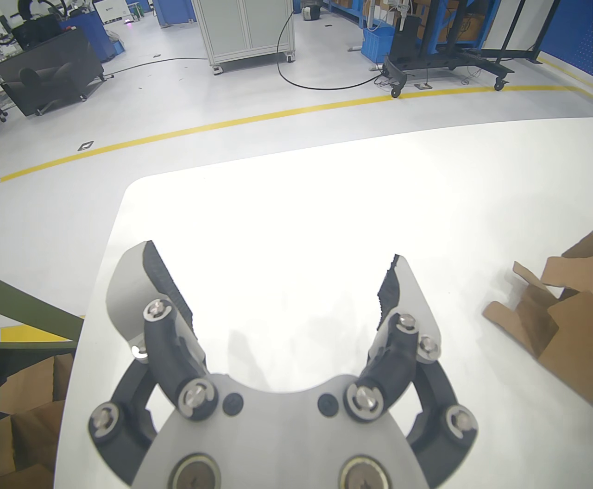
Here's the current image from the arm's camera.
[INFO] the point at x=493, y=36 depth value: 200.7 centimetres
[INFO] Distance (the point at x=214, y=350, the point at x=454, y=266): 25.7 centimetres
[INFO] depth to the point at x=454, y=266: 23.0 centimetres
[INFO] further back: the point at x=214, y=350 or the point at x=486, y=68: the point at x=486, y=68
